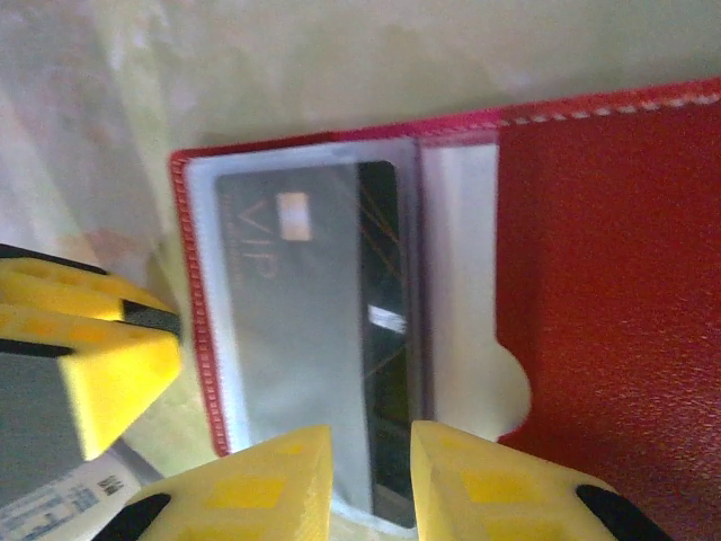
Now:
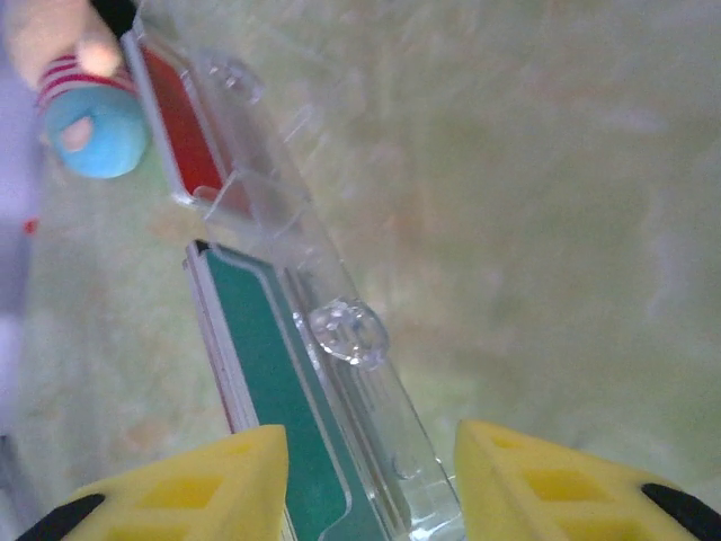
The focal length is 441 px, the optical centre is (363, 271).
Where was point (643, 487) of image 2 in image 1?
on the gripper
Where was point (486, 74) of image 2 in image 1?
out of view
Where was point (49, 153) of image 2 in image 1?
out of view
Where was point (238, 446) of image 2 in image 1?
on the gripper
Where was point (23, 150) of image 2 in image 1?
out of view
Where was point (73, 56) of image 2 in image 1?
out of view
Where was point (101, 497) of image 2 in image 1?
on the gripper
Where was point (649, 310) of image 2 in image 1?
out of view
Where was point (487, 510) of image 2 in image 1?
on the gripper
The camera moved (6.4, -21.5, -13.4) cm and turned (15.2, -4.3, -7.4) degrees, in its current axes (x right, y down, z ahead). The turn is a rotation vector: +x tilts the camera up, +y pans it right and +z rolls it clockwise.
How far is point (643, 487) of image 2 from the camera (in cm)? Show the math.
In image 1: it moves with the camera, so can't triangulate
Depth by eye ≈ 6.2 cm
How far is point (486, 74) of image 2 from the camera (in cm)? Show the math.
In image 1: out of view, so can't triangulate
Depth by eye ≈ 17.5 cm
